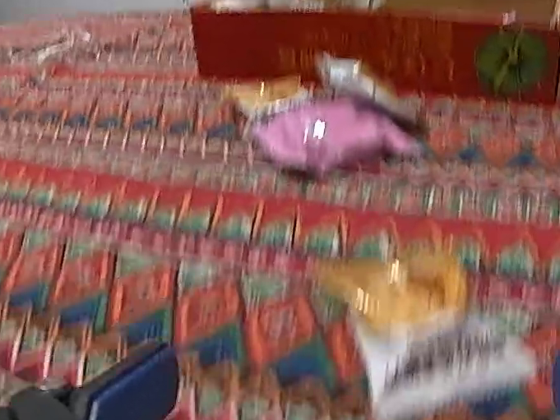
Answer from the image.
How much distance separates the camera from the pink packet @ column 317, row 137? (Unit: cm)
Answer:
It's about 37.4 centimeters away.
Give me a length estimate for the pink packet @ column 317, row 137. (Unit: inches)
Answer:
Estimated 3.4 inches.
